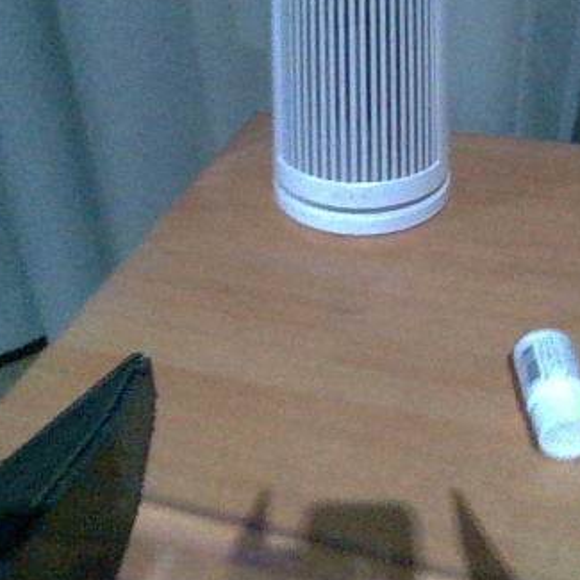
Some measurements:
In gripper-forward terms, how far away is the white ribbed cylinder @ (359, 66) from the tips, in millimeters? about 334 mm
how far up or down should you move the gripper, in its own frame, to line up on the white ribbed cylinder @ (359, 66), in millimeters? 60 mm down
